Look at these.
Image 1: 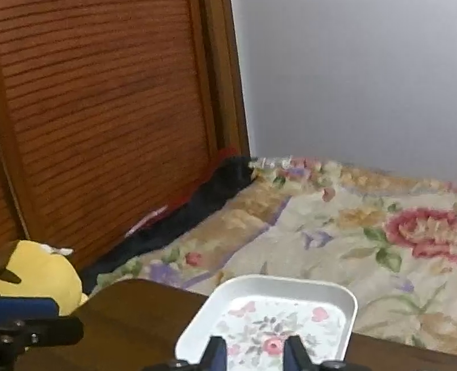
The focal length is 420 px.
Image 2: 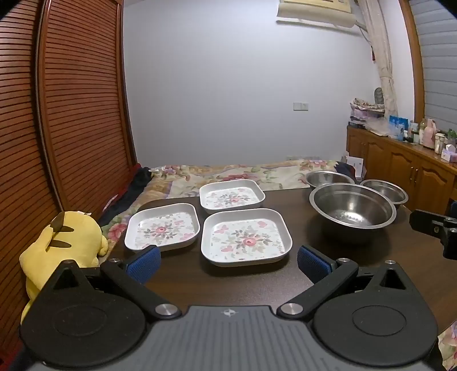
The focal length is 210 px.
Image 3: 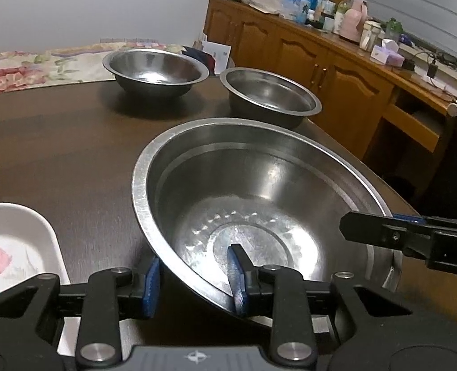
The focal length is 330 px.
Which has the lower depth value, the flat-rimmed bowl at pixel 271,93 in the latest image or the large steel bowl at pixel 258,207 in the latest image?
the large steel bowl
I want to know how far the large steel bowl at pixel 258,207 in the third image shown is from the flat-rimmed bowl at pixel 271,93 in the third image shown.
0.24 m
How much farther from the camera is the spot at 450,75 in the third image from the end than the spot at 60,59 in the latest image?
0.57 m
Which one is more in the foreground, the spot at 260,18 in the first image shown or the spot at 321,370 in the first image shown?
the spot at 321,370 in the first image shown
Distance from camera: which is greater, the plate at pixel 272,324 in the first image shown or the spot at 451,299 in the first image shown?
the spot at 451,299 in the first image shown
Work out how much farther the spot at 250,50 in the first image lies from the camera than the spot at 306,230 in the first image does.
1.17 m
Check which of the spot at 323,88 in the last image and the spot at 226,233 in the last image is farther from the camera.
the spot at 323,88 in the last image
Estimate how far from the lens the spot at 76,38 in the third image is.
1.82 m
